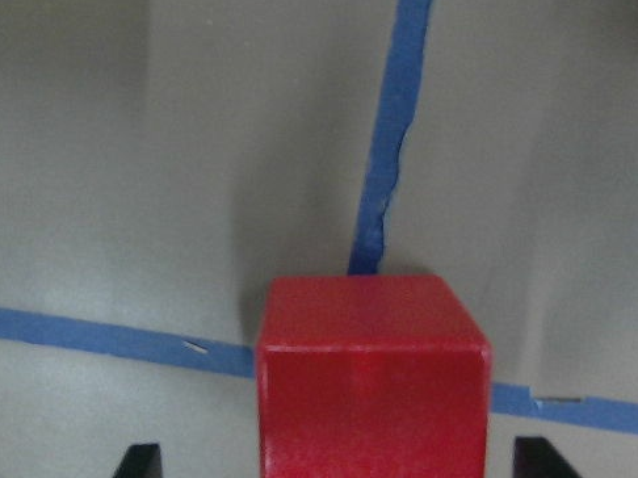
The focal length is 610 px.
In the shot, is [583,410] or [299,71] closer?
[299,71]

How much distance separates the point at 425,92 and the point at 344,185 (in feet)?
0.106

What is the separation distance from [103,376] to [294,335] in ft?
0.267

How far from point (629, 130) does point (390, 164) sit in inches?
2.49

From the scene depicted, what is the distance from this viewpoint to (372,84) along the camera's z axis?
15.9 centimetres

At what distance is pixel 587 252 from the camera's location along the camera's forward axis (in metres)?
0.171

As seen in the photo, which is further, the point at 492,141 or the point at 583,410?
the point at 583,410

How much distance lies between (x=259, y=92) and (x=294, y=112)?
0.011m

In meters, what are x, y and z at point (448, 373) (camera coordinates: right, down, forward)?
(0.026, 0.027, 0.125)

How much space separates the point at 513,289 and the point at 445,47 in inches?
2.72

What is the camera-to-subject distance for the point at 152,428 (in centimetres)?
18.3

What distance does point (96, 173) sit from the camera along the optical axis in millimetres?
164

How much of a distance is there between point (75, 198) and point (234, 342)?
6.0cm

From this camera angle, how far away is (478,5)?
15.4 centimetres

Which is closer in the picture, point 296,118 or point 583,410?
point 296,118

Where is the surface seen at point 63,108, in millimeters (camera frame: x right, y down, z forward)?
(-68, -35, 159)

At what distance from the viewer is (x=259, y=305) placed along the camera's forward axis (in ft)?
0.570

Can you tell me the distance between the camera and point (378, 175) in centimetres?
16.5

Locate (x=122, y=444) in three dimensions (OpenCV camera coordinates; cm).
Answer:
(-6.0, 6.3, 18.4)

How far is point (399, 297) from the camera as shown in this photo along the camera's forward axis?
0.152 metres

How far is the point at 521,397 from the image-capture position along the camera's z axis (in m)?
0.182
